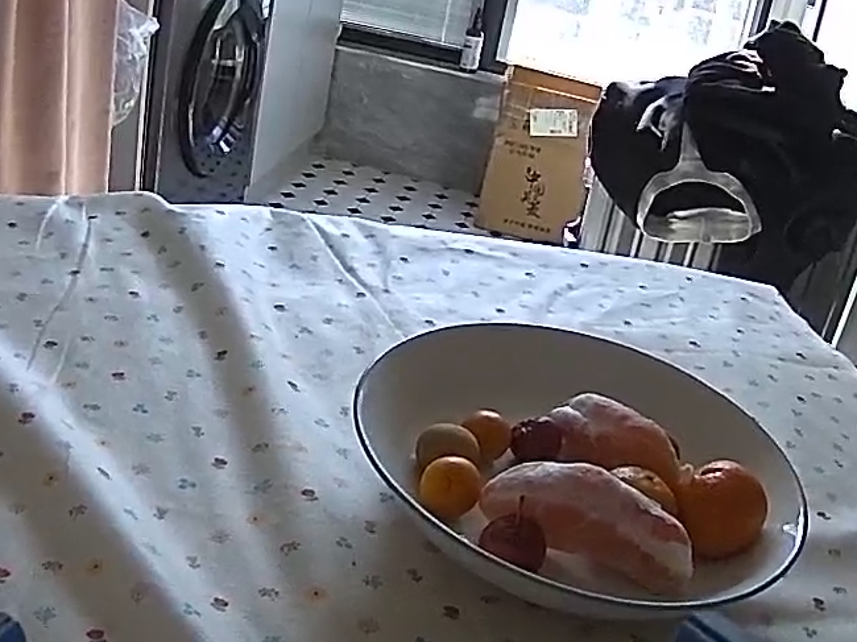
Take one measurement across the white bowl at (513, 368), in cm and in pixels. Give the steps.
Actual span: about 20.6 cm
Edge pixels: (354, 399), (800, 548)
Apparent span = sqrt((800 - 354)^2 + (548 - 399)^2) = 470 px
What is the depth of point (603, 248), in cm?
149.1
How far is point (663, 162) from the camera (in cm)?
137.1
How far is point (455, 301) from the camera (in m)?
0.613
